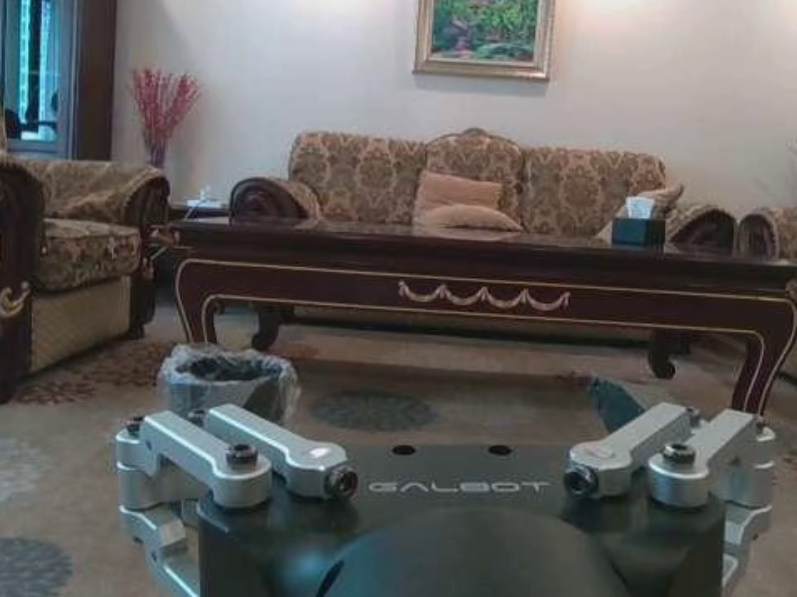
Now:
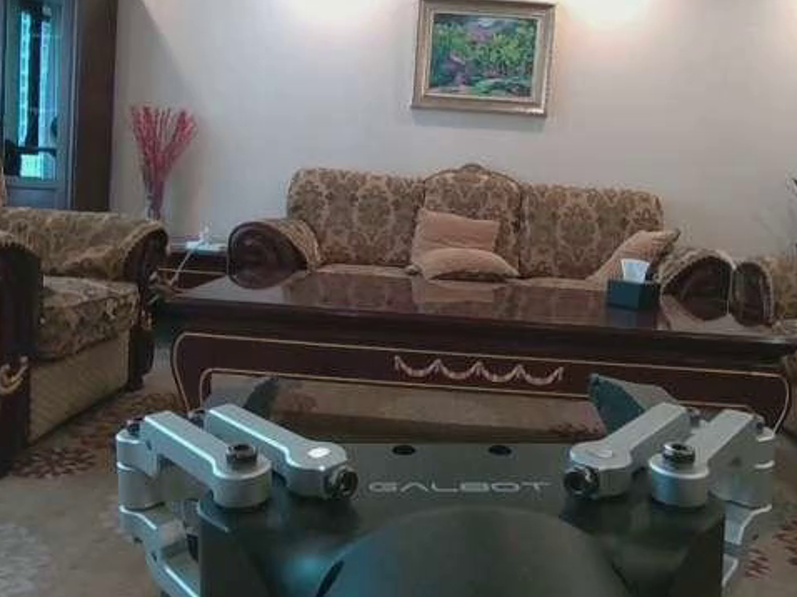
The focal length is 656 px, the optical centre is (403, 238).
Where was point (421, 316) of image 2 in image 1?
[427, 241]
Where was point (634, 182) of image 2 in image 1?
[637, 145]
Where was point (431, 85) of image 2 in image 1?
[433, 50]
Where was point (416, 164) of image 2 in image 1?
[418, 128]
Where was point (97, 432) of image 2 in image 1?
[98, 370]
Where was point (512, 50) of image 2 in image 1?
[515, 15]
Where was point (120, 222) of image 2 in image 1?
[122, 169]
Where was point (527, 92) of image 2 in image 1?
[530, 57]
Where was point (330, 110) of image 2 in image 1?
[332, 75]
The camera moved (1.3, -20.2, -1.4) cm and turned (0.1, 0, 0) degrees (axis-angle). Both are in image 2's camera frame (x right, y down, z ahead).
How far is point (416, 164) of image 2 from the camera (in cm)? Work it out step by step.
Same point in image 1: (418, 128)
Lens distortion: small
Without the rotation = (418, 128) rotated by (-0.1, 0, 0) degrees = (418, 129)
Shift in y = 129 - 164 = -35 px
Pixels from centre = 129 - 238 = -109 px
Depth = (focal length * move down - pixels from centre * move ahead) / shift = (656 * (-20.2) - (-109) * (-1.4)) / (-35) = (-13251.2 - 152.6) / (-35) = -13403.8 / (-35) = 383.0 cm
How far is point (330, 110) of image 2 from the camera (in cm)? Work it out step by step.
Same point in image 1: (332, 75)
Lens distortion: small
Without the rotation = (332, 75) rotated by (-0.1, 0, 0) degrees = (332, 76)
Shift in y = 76 - 110 = -34 px
Pixels from centre = 76 - 238 = -162 px
Depth = (focal length * move down - pixels from centre * move ahead) / shift = (656 * (-20.2) - (-162) * (-1.4)) / (-34) = (-13251.2 - 226.8) / (-34) = -13478 / (-34) = 396.4 cm
